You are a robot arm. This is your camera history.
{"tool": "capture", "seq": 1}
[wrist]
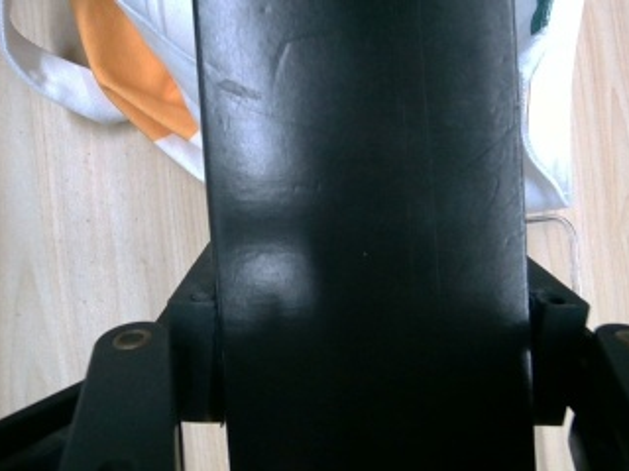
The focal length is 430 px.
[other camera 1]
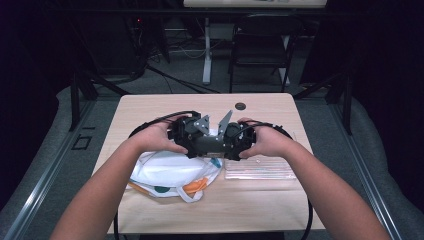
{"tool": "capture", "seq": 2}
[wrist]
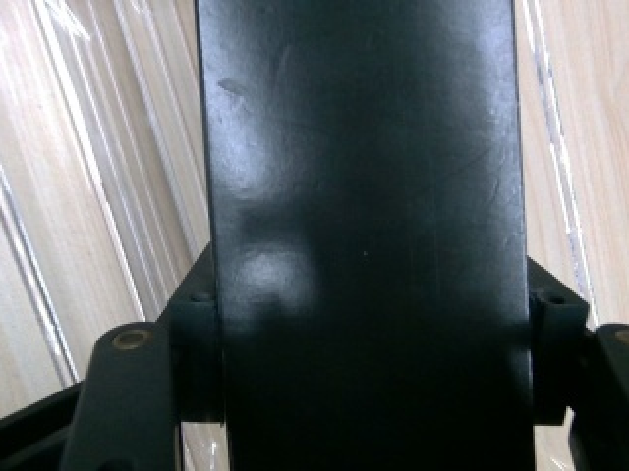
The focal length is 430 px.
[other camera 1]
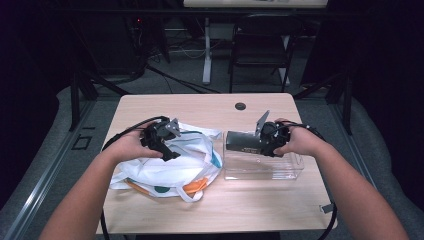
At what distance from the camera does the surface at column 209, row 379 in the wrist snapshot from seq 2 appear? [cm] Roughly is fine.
Approx. 7 cm
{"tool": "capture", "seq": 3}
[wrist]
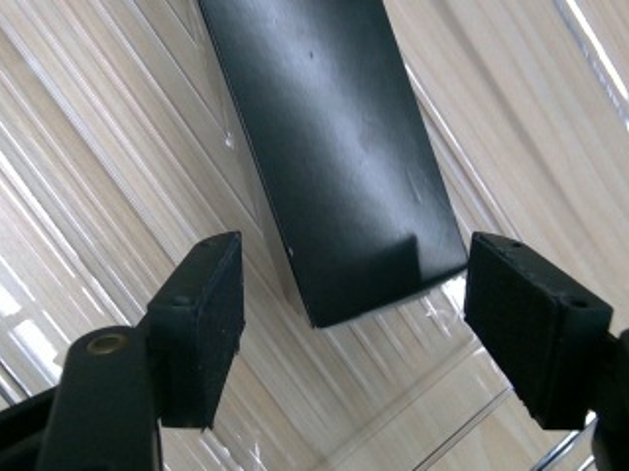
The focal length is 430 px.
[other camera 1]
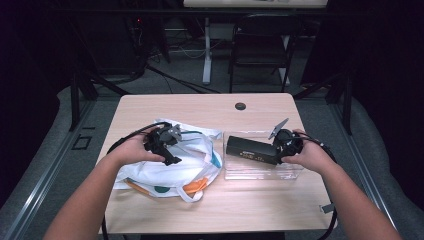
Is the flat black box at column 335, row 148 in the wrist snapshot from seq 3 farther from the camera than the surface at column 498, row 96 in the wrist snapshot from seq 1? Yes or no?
Yes
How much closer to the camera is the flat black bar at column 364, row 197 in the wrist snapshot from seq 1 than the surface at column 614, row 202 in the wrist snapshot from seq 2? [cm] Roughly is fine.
16 cm
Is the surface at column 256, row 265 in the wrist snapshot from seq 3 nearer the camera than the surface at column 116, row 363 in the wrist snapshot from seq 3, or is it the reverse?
The surface at column 116, row 363 in the wrist snapshot from seq 3
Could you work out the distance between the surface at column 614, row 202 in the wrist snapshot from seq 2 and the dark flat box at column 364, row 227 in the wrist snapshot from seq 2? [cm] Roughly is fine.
Approx. 22 cm
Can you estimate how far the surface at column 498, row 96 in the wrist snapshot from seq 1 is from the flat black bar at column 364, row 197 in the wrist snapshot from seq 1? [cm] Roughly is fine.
Approx. 3 cm
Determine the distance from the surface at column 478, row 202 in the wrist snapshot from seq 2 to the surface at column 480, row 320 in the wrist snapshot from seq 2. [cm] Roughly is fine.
Approx. 2 cm
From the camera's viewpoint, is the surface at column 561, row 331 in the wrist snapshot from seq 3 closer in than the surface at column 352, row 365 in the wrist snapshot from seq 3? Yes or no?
Yes
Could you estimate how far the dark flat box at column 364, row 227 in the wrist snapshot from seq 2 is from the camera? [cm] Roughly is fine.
Approx. 7 cm
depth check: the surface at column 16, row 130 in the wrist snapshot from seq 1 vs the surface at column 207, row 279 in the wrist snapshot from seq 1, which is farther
The surface at column 16, row 130 in the wrist snapshot from seq 1
